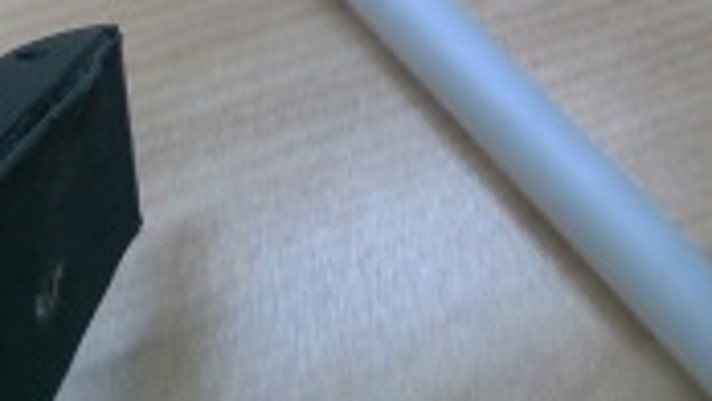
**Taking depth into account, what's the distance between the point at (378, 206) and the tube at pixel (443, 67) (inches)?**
0.9

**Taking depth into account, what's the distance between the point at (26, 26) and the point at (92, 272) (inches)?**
2.3

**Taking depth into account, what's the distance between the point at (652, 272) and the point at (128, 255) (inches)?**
2.8

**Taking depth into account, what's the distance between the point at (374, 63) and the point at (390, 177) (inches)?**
0.7

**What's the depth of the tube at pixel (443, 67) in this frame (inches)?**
5.2

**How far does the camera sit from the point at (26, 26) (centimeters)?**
13.7

